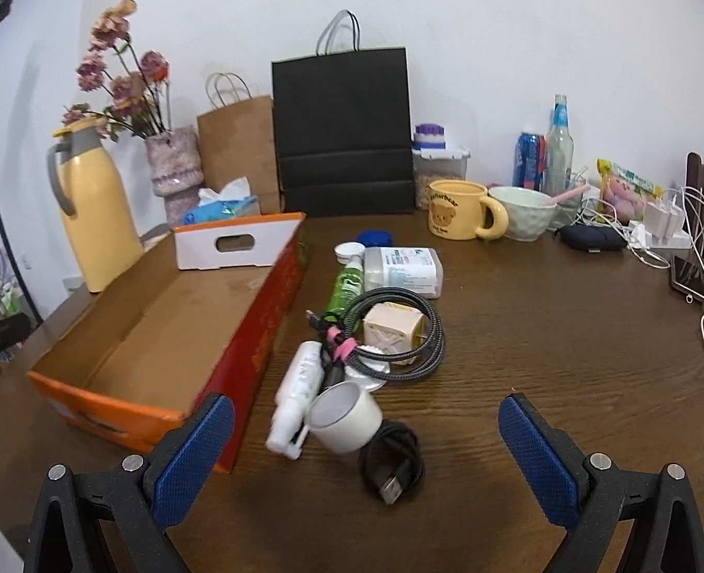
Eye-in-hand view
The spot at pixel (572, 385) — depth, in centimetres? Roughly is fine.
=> 21 centimetres
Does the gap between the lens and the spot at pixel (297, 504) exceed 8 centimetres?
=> yes
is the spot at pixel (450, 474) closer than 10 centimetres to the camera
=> no
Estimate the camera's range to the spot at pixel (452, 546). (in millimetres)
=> 128 millimetres
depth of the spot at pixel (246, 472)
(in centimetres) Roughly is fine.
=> 18 centimetres
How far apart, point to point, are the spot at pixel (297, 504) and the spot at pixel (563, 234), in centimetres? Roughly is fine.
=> 53 centimetres
